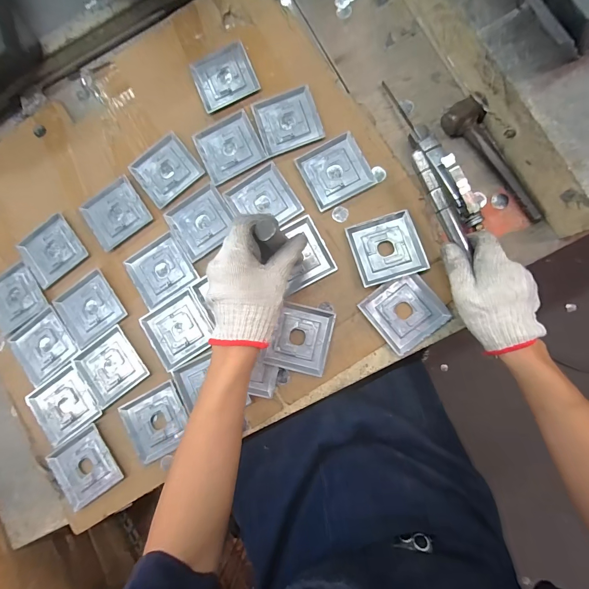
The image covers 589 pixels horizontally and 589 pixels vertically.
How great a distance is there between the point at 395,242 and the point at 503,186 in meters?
0.16

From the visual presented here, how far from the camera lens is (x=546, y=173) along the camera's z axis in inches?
15.12

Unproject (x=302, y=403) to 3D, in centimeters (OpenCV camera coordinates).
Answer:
(1.1, 15.3, 43.6)

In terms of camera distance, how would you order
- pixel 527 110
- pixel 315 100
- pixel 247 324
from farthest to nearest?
pixel 315 100 > pixel 527 110 > pixel 247 324

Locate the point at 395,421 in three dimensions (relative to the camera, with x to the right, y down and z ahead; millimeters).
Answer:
(137, 172, 423)

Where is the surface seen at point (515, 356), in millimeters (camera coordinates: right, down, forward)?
(242, 68, 342)

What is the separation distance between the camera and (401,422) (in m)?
0.43

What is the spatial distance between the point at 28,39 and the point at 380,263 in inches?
24.45

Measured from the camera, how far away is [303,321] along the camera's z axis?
43.6cm

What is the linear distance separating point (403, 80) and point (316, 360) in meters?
0.42

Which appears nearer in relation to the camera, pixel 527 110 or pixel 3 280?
pixel 527 110

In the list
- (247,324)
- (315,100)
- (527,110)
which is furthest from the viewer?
(315,100)

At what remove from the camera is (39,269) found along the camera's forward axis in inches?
19.06

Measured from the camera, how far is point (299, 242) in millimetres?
366

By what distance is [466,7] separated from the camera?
383mm

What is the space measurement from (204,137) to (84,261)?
267 millimetres

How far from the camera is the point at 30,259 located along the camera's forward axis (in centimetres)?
48.7

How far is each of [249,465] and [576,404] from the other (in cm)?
41.0

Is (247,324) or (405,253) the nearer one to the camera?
(247,324)

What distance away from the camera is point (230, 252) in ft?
1.05

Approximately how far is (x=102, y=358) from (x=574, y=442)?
58.8cm

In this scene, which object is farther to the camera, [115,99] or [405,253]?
[115,99]

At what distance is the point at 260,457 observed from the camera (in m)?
0.47
